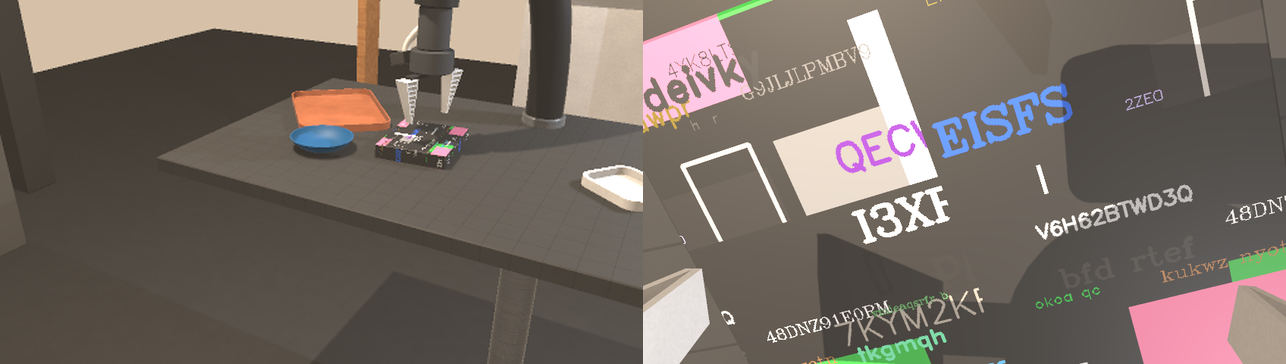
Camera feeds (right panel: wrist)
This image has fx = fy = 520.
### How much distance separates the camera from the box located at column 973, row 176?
roughly 138 mm

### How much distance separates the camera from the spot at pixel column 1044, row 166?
roughly 135 mm

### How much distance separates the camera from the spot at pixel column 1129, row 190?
roughly 136 mm

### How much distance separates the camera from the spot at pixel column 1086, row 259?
roughly 143 mm

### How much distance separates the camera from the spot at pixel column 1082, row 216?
roughly 139 mm

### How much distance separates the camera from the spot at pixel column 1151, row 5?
roughly 121 mm

